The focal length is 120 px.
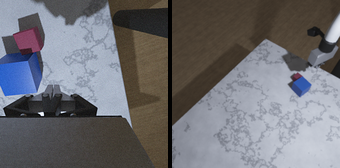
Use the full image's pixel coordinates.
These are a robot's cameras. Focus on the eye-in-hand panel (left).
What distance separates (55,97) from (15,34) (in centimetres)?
13.2

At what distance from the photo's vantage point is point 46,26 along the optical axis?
0.640 ft

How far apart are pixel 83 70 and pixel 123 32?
29.19 inches

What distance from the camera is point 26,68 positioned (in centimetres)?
16.8

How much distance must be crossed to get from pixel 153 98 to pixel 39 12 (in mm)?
1262

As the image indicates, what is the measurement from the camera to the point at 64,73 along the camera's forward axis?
0.245m

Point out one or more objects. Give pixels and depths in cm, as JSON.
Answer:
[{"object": "cube", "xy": [28, 40], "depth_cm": 17.1}, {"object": "block", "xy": [18, 73], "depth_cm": 17.0}]

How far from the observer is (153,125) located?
142.2 centimetres

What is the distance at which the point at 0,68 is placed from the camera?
161 mm

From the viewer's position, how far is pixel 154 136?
1.530m

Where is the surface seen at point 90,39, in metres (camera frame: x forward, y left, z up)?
(0.220, -0.009, 0.079)

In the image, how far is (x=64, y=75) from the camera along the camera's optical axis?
0.247 metres

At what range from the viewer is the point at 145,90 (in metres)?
1.155

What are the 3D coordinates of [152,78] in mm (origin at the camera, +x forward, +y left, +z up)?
(1101, -538, 44)
